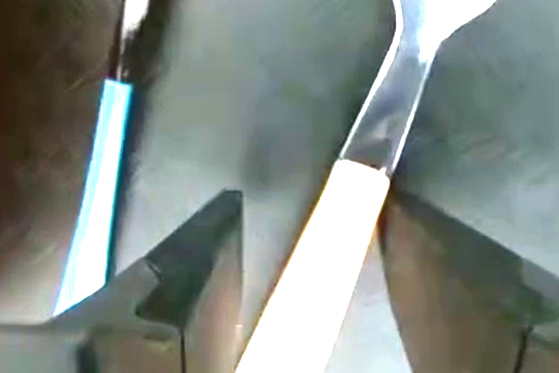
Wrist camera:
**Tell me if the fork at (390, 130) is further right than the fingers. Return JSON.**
{"result": true}

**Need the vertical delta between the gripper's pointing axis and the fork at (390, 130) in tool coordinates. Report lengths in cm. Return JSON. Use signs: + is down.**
{"down_cm": -1.6}

